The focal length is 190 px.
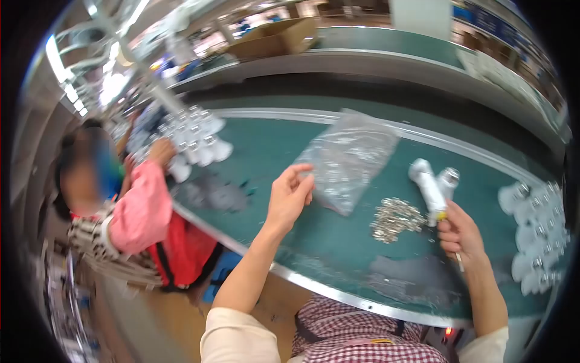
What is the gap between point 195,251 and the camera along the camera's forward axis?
58.5cm

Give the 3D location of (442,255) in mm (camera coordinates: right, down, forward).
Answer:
(278, 131, 248)

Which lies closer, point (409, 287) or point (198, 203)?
point (409, 287)

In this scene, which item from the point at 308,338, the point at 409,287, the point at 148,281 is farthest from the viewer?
the point at 148,281

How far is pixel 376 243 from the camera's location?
1.002ft

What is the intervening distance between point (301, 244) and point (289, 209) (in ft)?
0.369

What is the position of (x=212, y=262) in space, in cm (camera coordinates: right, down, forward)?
(-32.4, 30.5, 63.8)

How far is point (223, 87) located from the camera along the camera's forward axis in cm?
108.1

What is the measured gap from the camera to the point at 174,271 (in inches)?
21.15

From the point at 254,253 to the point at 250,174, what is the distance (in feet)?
0.820

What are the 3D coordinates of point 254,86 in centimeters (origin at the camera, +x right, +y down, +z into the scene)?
(-25.1, -61.7, 102.5)

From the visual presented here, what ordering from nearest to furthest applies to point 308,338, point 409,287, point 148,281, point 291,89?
point 409,287 → point 308,338 → point 148,281 → point 291,89

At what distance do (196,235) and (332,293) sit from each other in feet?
1.800

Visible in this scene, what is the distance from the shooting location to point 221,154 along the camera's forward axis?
0.531 metres

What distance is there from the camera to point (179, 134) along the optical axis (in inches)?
23.25

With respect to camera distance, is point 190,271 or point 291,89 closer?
point 190,271

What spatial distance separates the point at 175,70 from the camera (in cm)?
129.3

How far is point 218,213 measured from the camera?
44.5 centimetres

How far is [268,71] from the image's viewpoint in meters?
0.798

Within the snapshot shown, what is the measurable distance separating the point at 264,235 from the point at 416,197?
0.292 metres

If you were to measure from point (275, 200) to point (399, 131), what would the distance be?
0.318m

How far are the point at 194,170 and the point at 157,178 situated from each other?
0.702ft

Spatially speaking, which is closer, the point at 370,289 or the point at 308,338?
the point at 370,289
